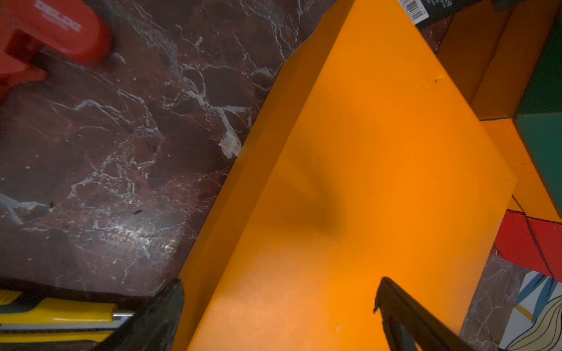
Where does the yellow utility knife at (58, 319) sit laterally compared with the fingertips in millimetres? No need to be exact.
=> left 171
How much farther forward along the gripper's pointing direction is the yellow utility knife at (58, 319) than the fingertips in millimetres? No need to be exact. Number only.
=> 26
